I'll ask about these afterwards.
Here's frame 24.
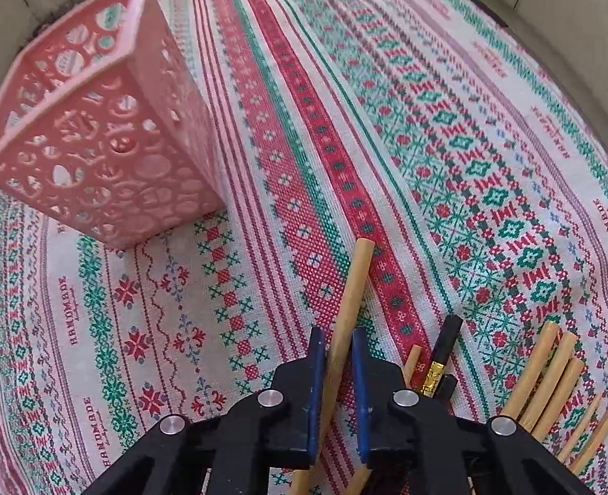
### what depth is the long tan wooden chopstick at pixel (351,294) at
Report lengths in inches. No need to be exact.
5 inches.

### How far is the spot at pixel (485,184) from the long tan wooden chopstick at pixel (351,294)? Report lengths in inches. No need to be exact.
3 inches.

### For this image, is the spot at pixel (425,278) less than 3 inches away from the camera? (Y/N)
N.

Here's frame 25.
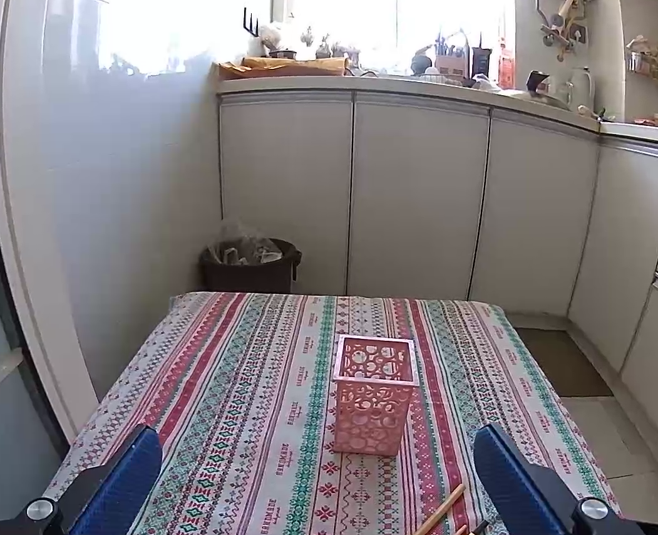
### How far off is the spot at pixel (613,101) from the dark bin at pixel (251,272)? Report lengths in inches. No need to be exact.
62 inches.

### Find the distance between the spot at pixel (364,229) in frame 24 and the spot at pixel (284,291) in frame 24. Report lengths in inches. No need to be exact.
2 inches.

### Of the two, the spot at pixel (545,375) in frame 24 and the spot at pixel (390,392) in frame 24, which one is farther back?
The spot at pixel (545,375) in frame 24.

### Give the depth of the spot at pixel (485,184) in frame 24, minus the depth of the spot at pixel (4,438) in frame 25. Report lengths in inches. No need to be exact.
-4 inches.

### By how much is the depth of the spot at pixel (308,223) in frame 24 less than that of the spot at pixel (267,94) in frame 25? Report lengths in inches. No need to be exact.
35 inches.

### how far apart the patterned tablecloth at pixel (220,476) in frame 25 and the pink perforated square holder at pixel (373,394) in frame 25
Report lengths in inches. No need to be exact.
7 inches.

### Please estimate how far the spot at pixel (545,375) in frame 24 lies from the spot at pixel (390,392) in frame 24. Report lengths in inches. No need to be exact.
4 inches.

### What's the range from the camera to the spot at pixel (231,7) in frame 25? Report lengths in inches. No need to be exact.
41 inches.

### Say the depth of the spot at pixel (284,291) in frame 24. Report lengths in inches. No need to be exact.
5 inches.

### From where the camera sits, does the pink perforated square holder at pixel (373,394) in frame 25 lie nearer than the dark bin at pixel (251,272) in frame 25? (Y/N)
Y.

